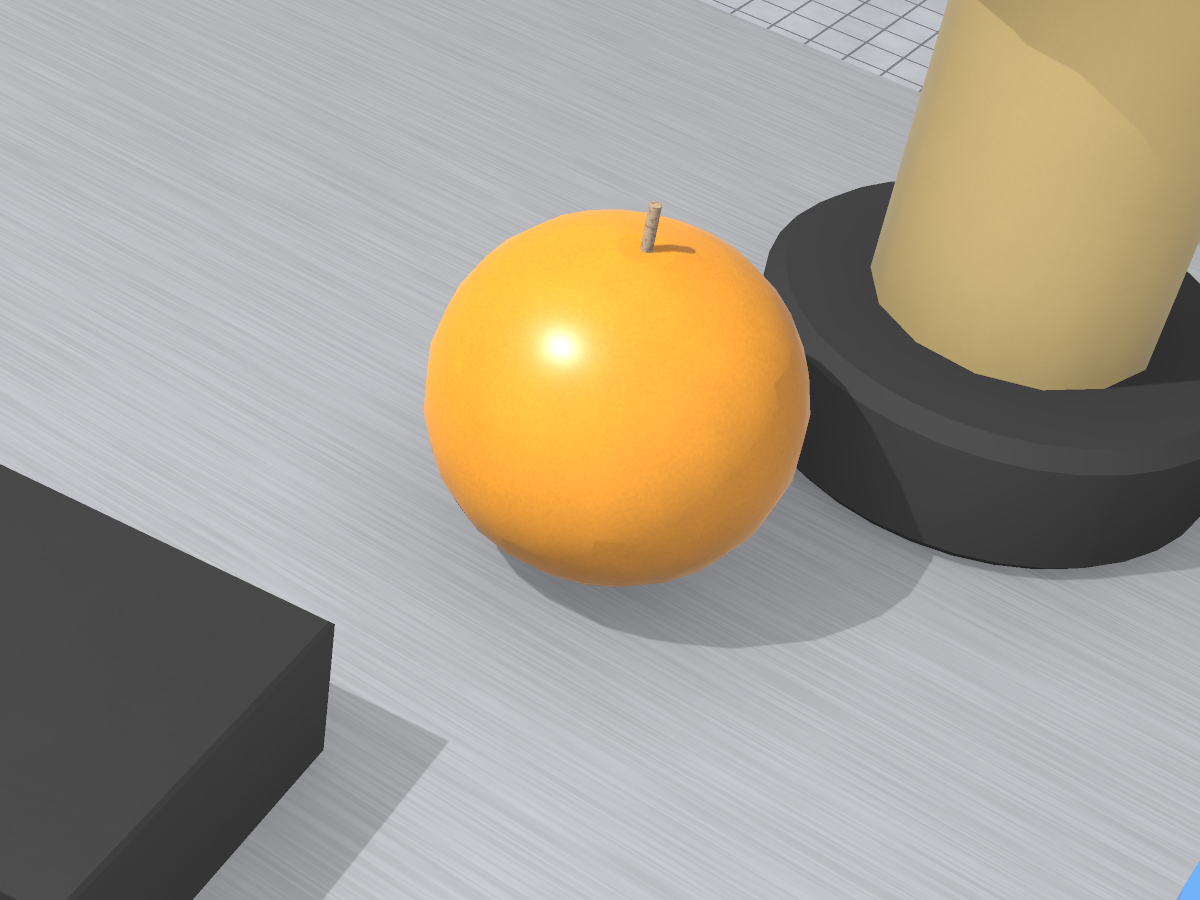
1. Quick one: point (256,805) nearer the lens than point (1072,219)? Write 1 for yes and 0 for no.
1
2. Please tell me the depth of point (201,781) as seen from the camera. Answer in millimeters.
approximately 299 mm
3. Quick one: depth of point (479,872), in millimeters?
approximately 330 mm
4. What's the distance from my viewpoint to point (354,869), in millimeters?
approximately 327 mm
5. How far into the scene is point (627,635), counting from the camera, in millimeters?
approximately 383 mm
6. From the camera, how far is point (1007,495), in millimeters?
approximately 402 mm
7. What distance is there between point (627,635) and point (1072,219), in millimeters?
approximately 126 mm
